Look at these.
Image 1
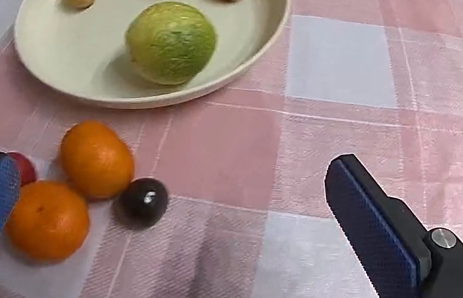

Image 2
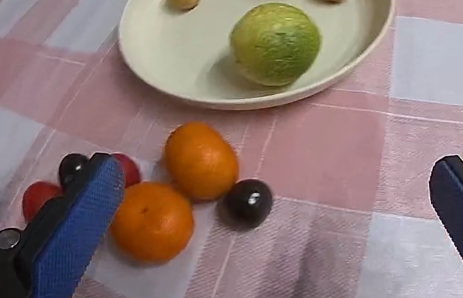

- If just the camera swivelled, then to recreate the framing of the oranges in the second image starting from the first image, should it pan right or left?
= left
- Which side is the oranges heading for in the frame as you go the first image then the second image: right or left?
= right
